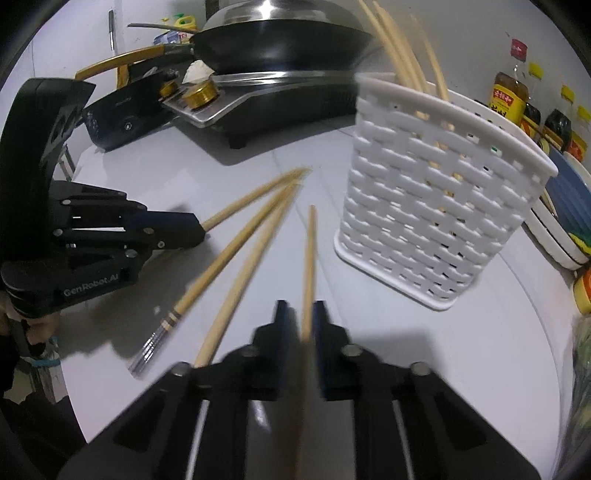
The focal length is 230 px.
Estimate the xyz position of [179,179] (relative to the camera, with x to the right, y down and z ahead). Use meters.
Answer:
(-0.139, -0.079, 0.229)

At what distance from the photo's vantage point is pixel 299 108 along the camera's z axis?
26.8cm

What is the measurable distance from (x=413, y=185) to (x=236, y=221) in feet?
0.455

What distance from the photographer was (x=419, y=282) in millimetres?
124

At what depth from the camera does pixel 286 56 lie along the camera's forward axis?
22.4 cm

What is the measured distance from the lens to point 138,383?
3.75 inches

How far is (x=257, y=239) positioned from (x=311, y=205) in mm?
58

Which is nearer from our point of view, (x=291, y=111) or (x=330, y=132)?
(x=291, y=111)

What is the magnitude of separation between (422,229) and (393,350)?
0.071 metres

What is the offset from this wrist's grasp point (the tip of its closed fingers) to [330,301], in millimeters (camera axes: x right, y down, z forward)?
(18, -3, 9)

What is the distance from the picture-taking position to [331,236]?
0.563 feet

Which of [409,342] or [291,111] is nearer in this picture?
[409,342]

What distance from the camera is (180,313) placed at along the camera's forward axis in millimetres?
129

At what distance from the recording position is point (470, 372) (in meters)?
0.099

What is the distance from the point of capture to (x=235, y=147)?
0.267 metres

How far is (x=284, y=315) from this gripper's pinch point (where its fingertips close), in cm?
2.2

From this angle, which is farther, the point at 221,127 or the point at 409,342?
the point at 221,127

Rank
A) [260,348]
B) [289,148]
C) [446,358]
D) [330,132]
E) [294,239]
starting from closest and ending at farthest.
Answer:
[260,348]
[446,358]
[294,239]
[289,148]
[330,132]

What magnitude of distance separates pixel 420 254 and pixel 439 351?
6.6cm

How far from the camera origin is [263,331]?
97 mm

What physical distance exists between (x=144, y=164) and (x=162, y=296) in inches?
9.80

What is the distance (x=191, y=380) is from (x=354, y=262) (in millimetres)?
118

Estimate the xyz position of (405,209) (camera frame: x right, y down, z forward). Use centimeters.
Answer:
(5.1, -1.8, 10.0)

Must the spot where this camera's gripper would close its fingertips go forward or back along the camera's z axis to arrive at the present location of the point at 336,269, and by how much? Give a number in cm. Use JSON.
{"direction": "forward", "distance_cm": 2.4}

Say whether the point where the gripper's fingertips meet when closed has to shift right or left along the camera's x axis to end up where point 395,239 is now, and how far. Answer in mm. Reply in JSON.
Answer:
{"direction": "right", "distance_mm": 51}

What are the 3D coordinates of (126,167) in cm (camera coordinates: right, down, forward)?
(-27.5, -12.7, 26.7)

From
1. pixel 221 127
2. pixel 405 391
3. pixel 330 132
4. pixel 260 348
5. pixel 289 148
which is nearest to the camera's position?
pixel 405 391
